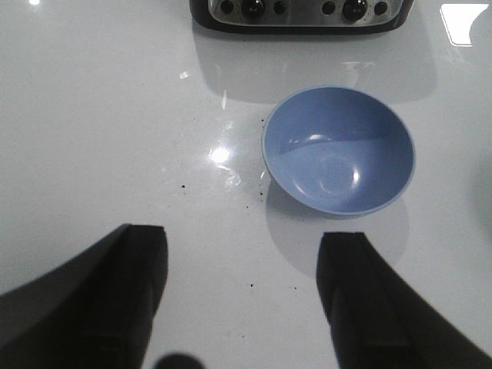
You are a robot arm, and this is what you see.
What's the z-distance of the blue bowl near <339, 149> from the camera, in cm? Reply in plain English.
Looking through the camera, the blue bowl near <339, 149> is about 39.5 centimeters away.
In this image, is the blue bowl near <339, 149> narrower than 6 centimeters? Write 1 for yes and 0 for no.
0
